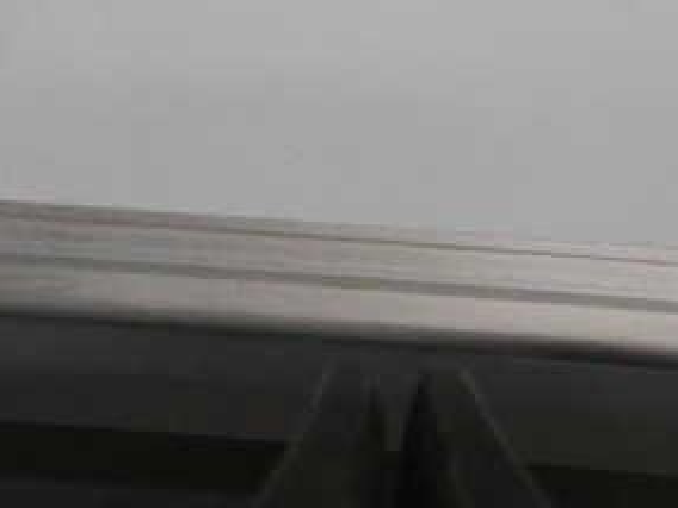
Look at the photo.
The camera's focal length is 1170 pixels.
I'd like to know the distance between the spot at (151, 234) and the spot at (435, 318).
1) 34 mm 2) 52 mm
2

Can you tell how far the spot at (485, 244) is from the camera?
1) 782 mm 2) 106 mm 3) 402 mm 4) 207 mm
4

Kindly provide the distance between the spot at (588, 44) and the spot at (485, 244).
1) 23 mm 2) 41 mm
2

Give the depth of the spot at (79, 282) relative to the camera.
1) 313 mm 2) 198 mm 3) 125 mm
2

Report the depth value at the spot at (588, 44).
1) 340 mm 2) 555 mm 3) 908 mm 4) 208 mm
4

Is the spot at (435, 318) more than 110 mm from where the picture was taken?
1) No 2) Yes
2

How far is the spot at (151, 234) from me, looking through this camera?
1) 510 mm 2) 804 mm 3) 323 mm 4) 205 mm
4

